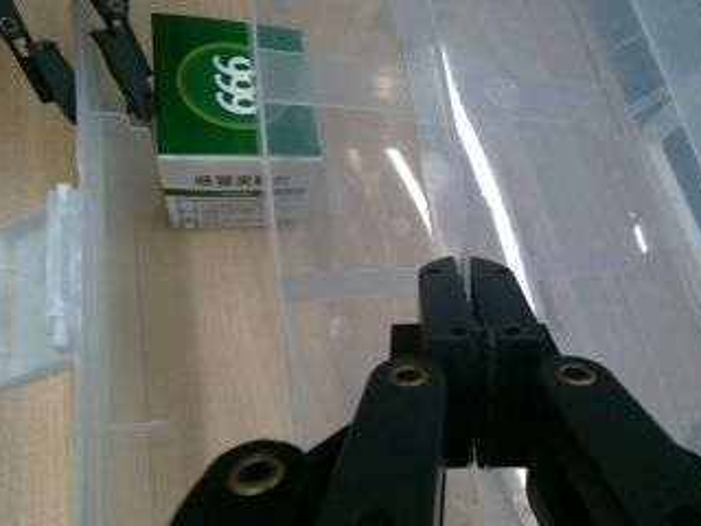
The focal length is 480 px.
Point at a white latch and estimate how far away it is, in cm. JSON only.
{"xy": [31, 290], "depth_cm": 19.3}
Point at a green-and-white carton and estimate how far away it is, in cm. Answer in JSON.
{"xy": [204, 71], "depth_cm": 23.9}
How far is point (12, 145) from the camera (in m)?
0.27
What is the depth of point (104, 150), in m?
0.20
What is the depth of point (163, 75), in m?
0.23
